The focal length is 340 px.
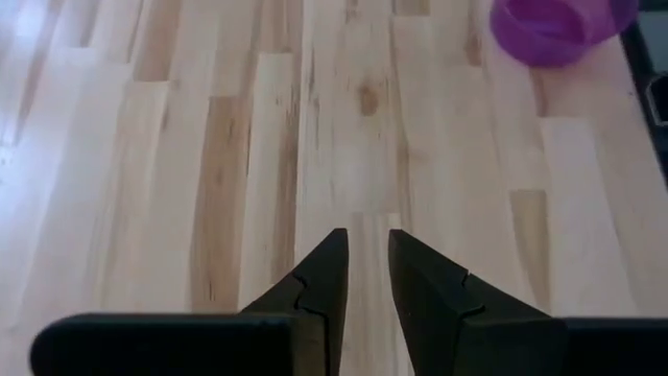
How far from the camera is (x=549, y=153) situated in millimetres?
301

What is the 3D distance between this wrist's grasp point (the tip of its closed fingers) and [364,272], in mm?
173

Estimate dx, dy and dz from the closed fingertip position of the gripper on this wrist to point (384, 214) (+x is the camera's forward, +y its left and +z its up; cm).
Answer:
(18.0, -3.1, 0.0)

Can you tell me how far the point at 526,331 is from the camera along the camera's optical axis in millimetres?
41

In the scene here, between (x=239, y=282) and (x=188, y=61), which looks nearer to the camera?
(x=239, y=282)

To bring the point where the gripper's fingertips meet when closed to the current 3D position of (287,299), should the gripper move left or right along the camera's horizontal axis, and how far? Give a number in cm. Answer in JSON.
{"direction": "left", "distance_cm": 1.9}

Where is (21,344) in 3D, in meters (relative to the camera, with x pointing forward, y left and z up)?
(0.266, 0.250, -0.120)

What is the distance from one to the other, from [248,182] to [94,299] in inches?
6.18

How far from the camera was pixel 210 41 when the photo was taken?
35.2cm

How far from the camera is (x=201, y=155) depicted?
1.022 feet

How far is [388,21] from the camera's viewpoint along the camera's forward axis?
352 millimetres

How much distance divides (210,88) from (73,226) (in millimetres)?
174

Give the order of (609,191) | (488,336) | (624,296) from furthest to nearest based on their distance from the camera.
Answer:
(609,191), (624,296), (488,336)

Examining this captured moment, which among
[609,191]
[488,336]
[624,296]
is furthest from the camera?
[609,191]

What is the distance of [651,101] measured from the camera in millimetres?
298

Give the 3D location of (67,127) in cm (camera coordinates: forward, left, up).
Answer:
(32.4, 26.2, 6.2)

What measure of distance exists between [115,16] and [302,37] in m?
0.21

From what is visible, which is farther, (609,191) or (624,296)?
(609,191)

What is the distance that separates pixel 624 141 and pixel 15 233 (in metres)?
0.55

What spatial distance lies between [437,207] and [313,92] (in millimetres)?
160

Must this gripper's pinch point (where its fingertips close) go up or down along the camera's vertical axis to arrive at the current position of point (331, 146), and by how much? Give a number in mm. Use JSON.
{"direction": "up", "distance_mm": 61}

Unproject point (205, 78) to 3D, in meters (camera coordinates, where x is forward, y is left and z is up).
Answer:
(0.337, 0.132, 0.113)

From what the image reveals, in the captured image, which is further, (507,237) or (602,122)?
(602,122)

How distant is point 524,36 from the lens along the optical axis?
309 mm

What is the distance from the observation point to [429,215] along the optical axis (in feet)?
0.94

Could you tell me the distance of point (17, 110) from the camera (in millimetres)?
332

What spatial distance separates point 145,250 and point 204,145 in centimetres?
10.5
